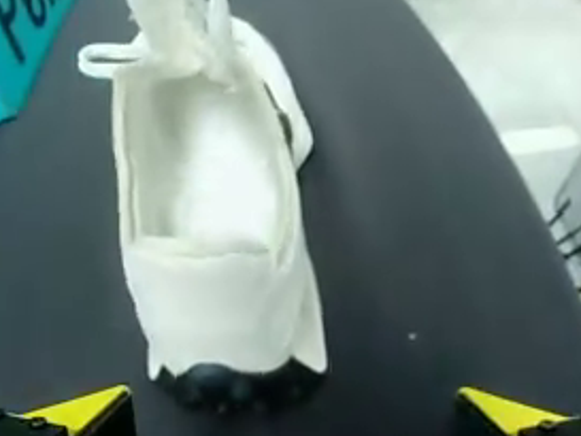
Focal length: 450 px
Question: Which sits in front relative to the camera, the shoe located at (211, 213) or the spot at (367, 207)?
Answer: The shoe located at (211, 213)

Question: how far apart the shoe located at (211, 213) and the spot at (162, 77)
Answer: 6.8 centimeters

Question: Say the depth of the spot at (430, 373).
Answer: 21.9 centimeters

Question: If I drew a straight line from the spot at (62, 315) to the spot at (367, 207), how long would it be?
Answer: 20.3 centimeters

